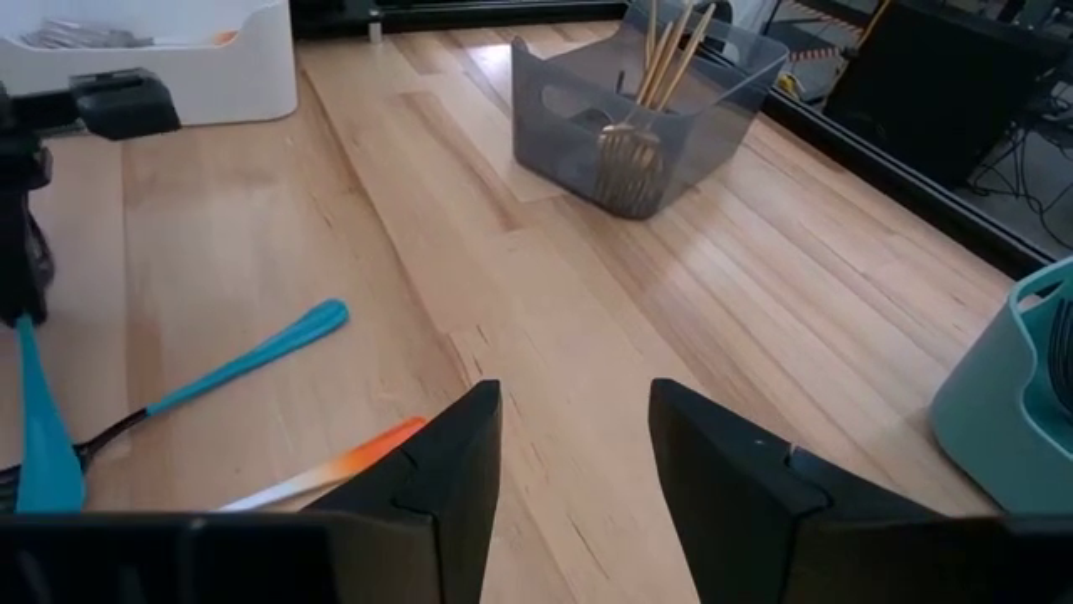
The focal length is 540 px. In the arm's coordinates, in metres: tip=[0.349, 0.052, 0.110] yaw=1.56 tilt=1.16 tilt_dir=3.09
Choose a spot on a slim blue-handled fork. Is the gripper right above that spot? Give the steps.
Slim blue-handled fork: pixel (326, 317)
Going straight down, the gripper lands at: (528, 602)
Error right in the image ~ -0.104 m
Error up in the image ~ 0.127 m
Image right, in the arm's axes = (cos(yaw), sin(yaw)) = (cos(1.56), sin(1.56)) = (0.011, 1.000)
Image up, in the arm's axes = (-sin(yaw), cos(yaw)) = (-1.000, 0.011)
Move = error right * image right + error up * image up = -0.104 * (0.011, 1.000) + 0.127 * (-1.000, 0.011) = (-0.128, -0.103) m
Target = tip + move = (0.349, 0.052) + (-0.128, -0.103) = (0.221, -0.051) m
Length of the move = sqrt((-0.128)**2 + (-0.103)**2) = 0.164 m
Lined up (within 0.02 m)? 0.164 >= 0.02, so no
